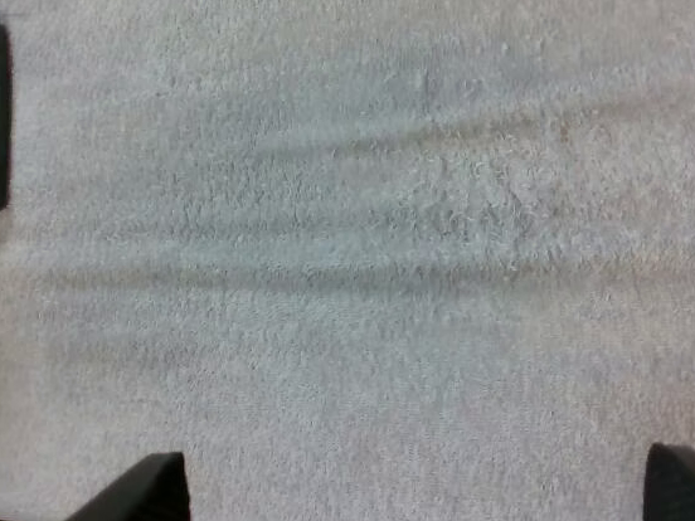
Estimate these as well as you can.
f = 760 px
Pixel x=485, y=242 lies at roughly 35.7 cm from the camera.
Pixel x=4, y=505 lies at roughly 50.7 cm from the camera.
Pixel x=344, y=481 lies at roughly 37.8 cm from the camera.
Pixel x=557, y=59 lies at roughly 35.2 cm from the camera.
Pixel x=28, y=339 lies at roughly 52.3 cm from the camera.
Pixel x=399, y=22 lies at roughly 40.2 cm from the camera.
